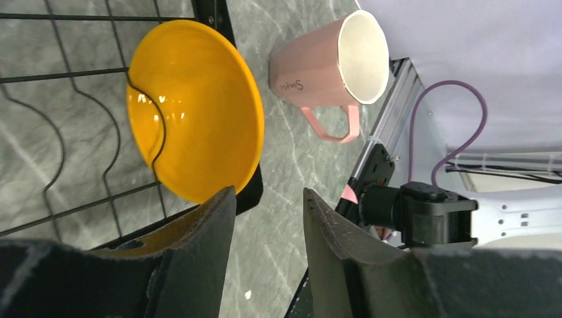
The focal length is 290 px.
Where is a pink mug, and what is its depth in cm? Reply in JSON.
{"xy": [329, 66], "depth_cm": 24.4}
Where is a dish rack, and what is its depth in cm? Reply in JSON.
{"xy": [110, 198], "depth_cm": 22.6}
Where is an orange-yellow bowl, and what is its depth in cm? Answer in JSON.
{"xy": [188, 69], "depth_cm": 20.5}
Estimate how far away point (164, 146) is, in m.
0.234
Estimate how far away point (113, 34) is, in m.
0.228
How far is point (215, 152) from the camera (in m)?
0.213
